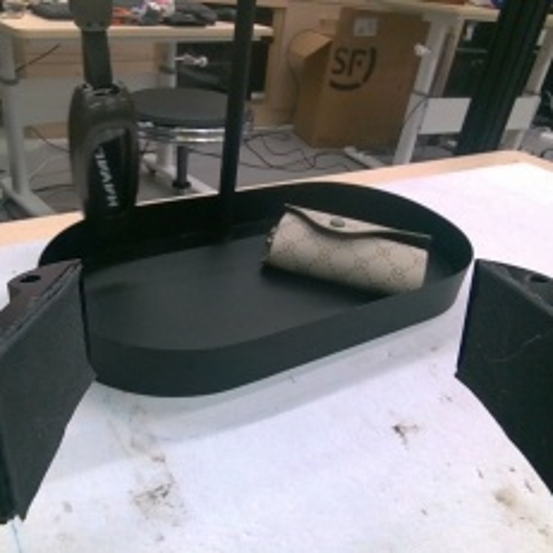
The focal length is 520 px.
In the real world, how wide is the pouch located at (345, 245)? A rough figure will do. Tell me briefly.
Close to 4 centimetres.
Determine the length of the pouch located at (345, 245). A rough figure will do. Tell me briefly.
Best guess, 10 centimetres.
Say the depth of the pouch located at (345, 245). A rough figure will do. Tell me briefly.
34 centimetres.
